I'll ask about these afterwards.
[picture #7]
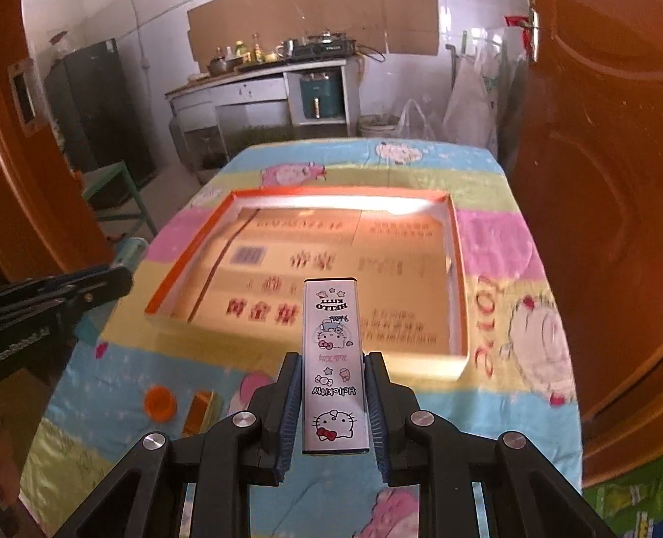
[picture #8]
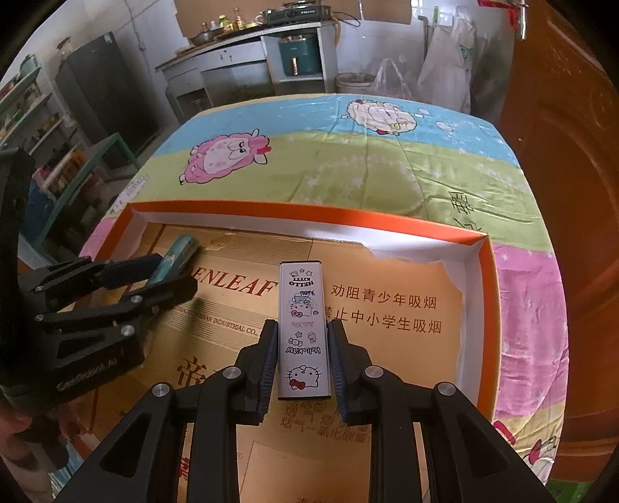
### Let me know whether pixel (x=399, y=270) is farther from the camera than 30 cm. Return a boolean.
false

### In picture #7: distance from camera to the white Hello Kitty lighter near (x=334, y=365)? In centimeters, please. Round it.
12

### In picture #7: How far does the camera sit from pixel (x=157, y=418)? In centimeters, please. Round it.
21

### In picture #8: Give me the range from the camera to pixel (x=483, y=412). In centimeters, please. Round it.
7

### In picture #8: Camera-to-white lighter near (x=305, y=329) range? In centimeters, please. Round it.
12

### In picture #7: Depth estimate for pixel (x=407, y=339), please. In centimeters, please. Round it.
25

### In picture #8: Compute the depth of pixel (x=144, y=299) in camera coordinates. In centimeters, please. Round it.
11

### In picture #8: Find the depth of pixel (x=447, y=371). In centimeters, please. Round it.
11

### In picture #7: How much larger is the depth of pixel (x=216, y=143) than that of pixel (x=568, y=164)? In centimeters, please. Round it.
132

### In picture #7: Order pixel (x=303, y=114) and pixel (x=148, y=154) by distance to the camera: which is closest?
pixel (x=303, y=114)

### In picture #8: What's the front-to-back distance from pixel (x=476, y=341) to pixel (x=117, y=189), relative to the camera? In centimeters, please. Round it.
127

